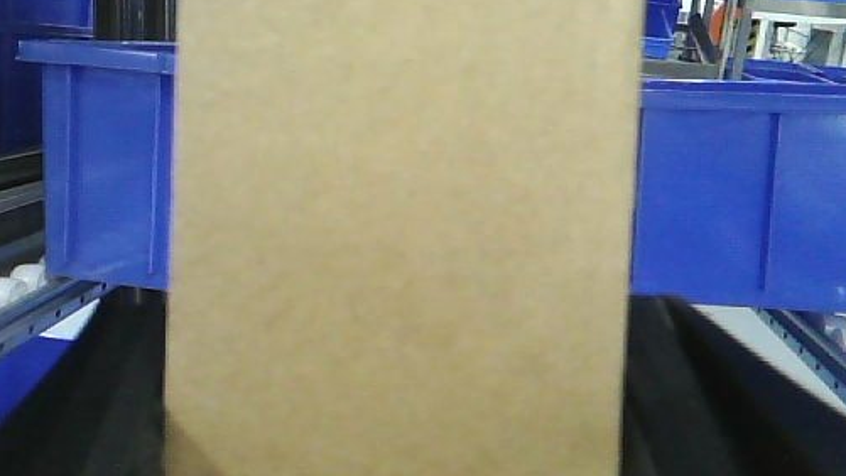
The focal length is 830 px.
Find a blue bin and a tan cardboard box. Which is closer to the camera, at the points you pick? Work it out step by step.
Blue bin: pixel (782, 188), depth ≈ 63.8 cm
Tan cardboard box: pixel (402, 137), depth ≈ 8.2 cm
Depths: 8.2 < 63.8
Answer: tan cardboard box
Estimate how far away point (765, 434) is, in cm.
7.4
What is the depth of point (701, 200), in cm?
64.8
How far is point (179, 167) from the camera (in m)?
0.084
